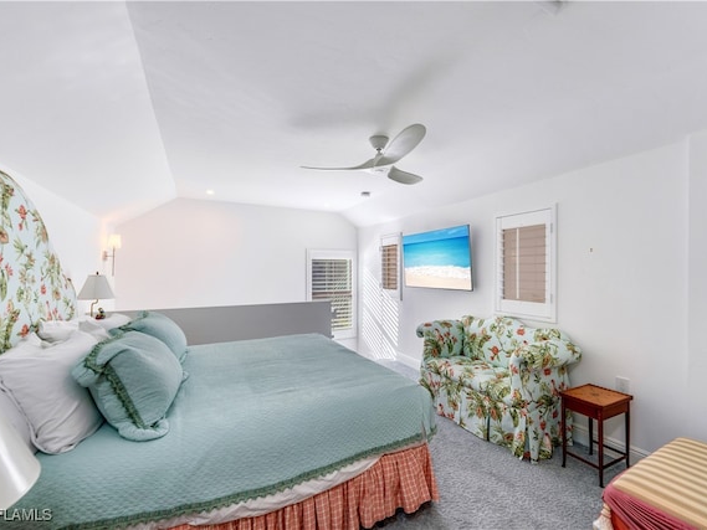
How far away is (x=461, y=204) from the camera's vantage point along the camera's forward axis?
13.6 ft

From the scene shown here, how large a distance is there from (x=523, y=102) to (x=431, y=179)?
175cm

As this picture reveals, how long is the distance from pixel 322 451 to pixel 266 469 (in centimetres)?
28

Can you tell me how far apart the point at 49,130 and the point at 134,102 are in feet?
1.63

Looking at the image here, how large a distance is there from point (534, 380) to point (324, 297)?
407 cm

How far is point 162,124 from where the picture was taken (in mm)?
2602

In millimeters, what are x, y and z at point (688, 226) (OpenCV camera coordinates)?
(2259, -258, 2133)

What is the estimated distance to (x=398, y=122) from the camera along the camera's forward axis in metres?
2.49

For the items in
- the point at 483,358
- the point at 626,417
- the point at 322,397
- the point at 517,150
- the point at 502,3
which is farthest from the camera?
the point at 483,358

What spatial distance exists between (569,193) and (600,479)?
7.46 feet

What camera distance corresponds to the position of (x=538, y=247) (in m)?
3.20

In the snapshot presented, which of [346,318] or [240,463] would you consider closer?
[240,463]

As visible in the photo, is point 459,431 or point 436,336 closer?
point 459,431

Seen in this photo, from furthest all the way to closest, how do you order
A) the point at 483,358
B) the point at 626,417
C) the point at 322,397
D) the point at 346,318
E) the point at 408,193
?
the point at 346,318 → the point at 408,193 → the point at 483,358 → the point at 626,417 → the point at 322,397

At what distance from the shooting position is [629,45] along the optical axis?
5.27 ft

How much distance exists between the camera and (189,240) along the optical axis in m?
5.03

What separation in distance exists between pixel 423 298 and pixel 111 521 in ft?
13.4

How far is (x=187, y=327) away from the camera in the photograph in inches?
172

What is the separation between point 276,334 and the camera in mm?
4852

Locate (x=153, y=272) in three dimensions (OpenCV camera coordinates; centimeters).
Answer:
(-285, 11, 479)

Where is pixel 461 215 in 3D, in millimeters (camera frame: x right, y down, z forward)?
(1386, -634, 4148)

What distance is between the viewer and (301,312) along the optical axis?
4.98 m

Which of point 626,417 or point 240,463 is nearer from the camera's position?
point 240,463
